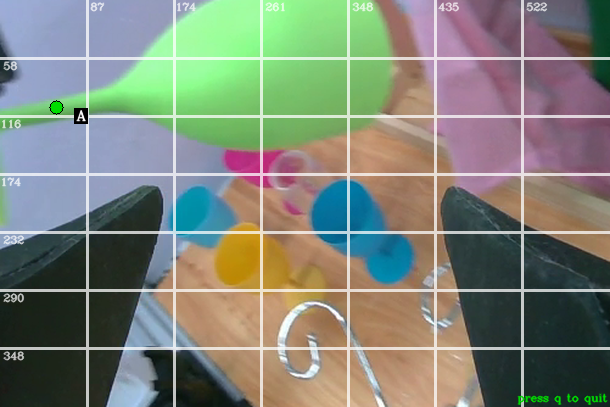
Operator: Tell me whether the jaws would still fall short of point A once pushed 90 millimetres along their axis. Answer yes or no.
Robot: No
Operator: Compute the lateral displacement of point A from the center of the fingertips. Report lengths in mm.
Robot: 95 millimetres left
